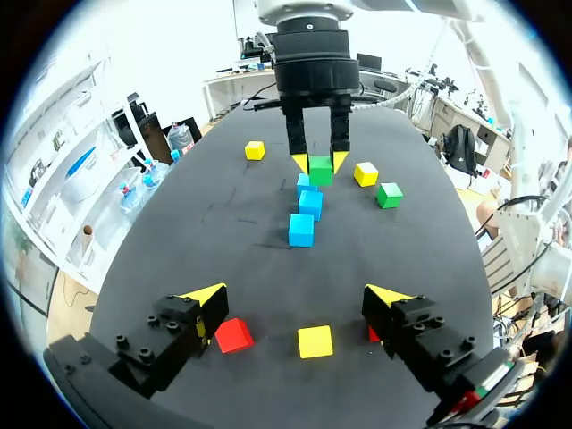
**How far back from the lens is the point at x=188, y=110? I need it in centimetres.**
201.5

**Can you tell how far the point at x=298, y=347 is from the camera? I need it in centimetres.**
16.7

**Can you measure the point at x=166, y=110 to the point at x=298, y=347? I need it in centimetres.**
266.6

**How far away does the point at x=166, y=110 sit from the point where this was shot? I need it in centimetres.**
166.8

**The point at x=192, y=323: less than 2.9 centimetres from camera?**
No.

